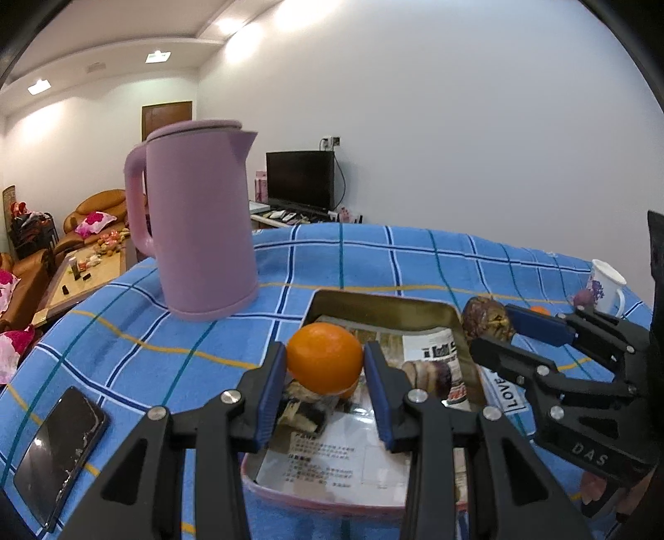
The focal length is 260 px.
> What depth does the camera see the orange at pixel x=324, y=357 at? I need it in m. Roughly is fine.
0.11 m.
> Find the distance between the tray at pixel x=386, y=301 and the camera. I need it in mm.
Its depth is about 253 mm.
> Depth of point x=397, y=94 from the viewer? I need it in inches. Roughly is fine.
Roughly 47 in.
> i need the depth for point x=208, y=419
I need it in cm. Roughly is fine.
I'd say 6 cm.
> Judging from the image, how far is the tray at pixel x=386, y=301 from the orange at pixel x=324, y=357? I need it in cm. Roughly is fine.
It's about 15 cm.
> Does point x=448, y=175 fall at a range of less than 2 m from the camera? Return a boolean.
true
